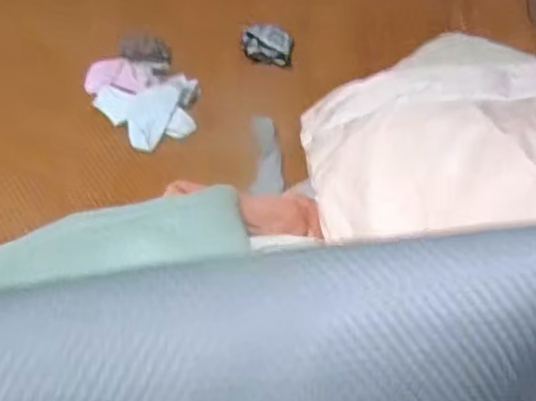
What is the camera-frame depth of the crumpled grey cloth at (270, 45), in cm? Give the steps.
Edge pixels: (241, 44), (294, 44)
Physical size across the line of sight: about 9.5 cm
Size in the image = 294 - 241 = 53 px
Focal length: about 620 px
Distance = focal length * physical size / size in the image = 620 * 9.5 / 53 = 111.1 cm
